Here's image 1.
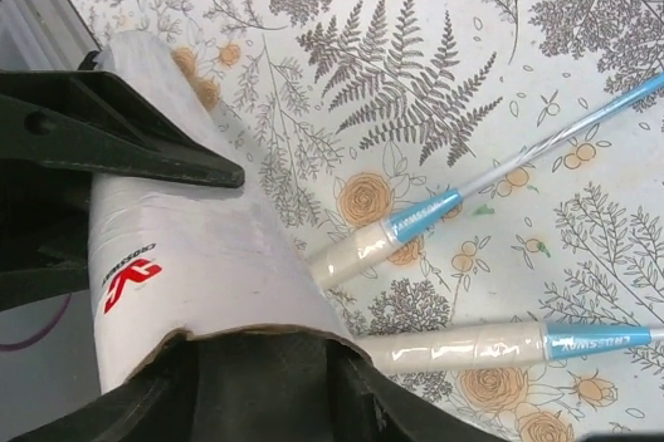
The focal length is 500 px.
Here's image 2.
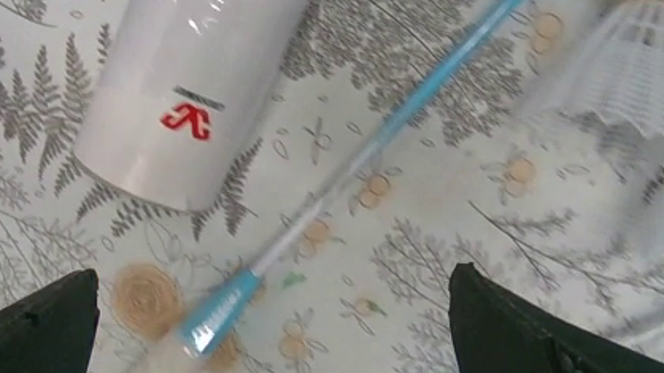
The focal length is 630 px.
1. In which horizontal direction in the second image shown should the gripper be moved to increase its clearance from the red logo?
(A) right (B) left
A
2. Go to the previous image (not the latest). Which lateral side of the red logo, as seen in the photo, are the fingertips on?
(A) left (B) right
B
